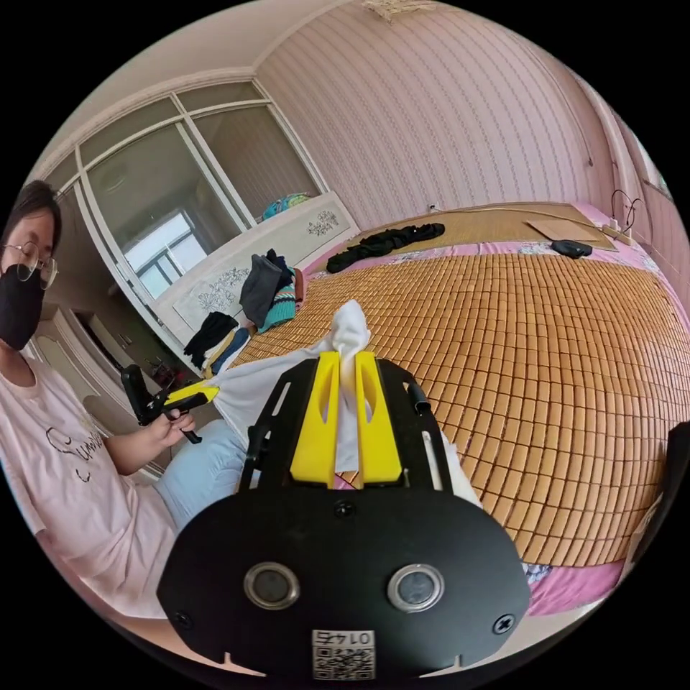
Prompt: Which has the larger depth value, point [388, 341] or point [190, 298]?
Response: Point [190, 298].

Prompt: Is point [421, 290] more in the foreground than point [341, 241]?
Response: Yes.

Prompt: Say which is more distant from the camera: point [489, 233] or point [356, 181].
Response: Point [356, 181].

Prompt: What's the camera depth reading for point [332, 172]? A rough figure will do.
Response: Approximately 1482 mm.

